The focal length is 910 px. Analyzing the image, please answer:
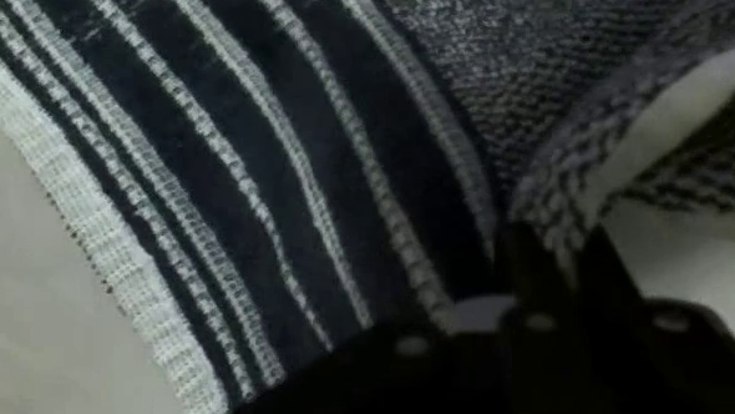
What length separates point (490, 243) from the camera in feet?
0.585

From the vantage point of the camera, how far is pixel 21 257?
30.4cm

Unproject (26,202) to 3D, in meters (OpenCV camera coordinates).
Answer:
(-0.111, -0.002, 0.301)

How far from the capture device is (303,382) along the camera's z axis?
11.3cm

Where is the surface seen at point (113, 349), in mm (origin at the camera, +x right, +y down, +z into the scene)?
(-83, 47, 305)

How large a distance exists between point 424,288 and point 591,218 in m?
0.040

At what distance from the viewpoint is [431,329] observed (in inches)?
4.89

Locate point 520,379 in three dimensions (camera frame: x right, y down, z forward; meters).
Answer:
(0.018, 0.020, 0.109)

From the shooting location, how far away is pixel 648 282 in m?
0.279

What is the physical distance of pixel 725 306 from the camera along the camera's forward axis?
277 millimetres

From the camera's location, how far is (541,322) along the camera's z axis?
0.127 metres

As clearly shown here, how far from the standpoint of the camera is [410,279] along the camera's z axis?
0.180 m

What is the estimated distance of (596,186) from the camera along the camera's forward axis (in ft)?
0.504
